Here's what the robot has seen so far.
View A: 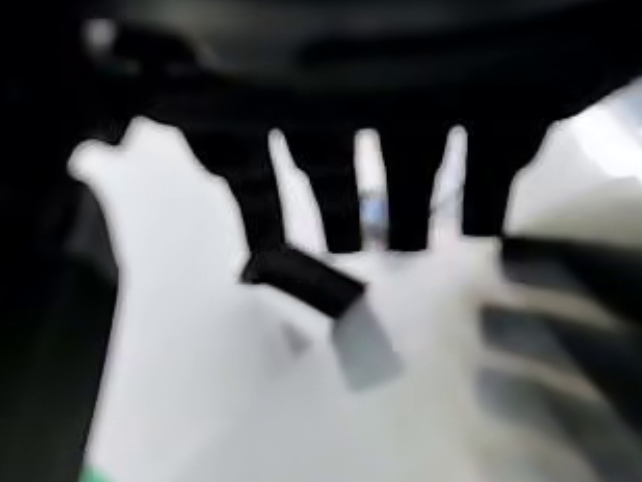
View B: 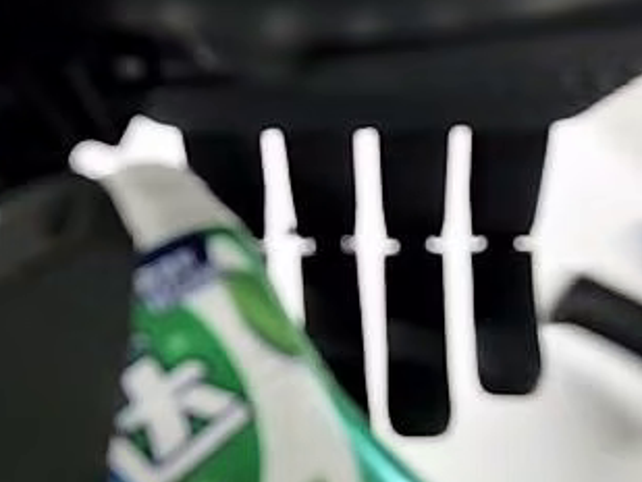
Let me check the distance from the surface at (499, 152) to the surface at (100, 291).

6.6cm

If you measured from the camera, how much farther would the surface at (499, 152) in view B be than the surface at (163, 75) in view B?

3.3cm

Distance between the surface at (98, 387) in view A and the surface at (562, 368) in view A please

10.5cm

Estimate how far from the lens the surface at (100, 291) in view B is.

7.4cm

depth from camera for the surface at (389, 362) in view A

17.3cm

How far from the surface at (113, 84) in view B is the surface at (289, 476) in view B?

5.4cm

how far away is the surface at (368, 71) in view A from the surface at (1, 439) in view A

5.6cm

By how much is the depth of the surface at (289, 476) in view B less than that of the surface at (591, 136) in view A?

13.5cm

